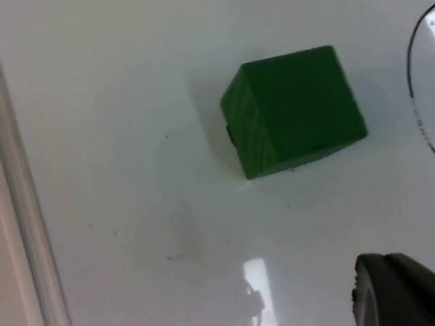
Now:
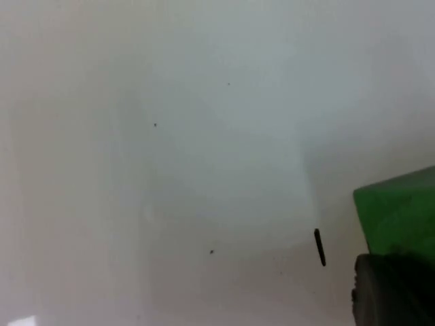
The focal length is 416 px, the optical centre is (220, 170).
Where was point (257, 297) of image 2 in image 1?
[195, 168]
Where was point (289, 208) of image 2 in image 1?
[211, 119]
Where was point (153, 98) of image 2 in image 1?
[125, 58]
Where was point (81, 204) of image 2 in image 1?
[87, 117]
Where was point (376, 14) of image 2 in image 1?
[254, 13]
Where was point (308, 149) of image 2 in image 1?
[219, 86]
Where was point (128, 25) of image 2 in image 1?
[108, 19]
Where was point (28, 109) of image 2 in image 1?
[52, 64]
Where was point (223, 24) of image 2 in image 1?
[165, 18]
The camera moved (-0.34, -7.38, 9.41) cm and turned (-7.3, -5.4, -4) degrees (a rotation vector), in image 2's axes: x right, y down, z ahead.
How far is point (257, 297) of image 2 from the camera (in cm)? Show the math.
In image 1: (195, 168)
Lens distortion: small
Corrected for the turn = (195, 168) rotated by (7.3, 5.4, 4) degrees = (236, 114)
Shift in y = 114 - 297 = -183 px
Pixels from centre = 114 - 170 = -56 px
Depth = (focal length * move down - pixels from centre * move ahead) / shift = (416 * (-7.38) - (-56) * 9.41) / (-183) = (-3070.08 - (-526.96)) / (-183) = -2543.12 / (-183) = 13.9 cm
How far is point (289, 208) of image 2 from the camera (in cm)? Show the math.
In image 1: (211, 119)
Lens distortion: small
Corrected for the turn = (211, 119) rotated by (7.3, 5.4, 4) degrees = (256, 65)
Shift in y = 65 - 208 = -143 px
Pixels from centre = 65 - 170 = -105 px
Depth = (focal length * move down - pixels from centre * move ahead) / shift = (416 * (-7.38) - (-105) * 9.41) / (-143) = (-3070.08 - (-988.05)) / (-143) = -2082.03 / (-143) = 14.6 cm
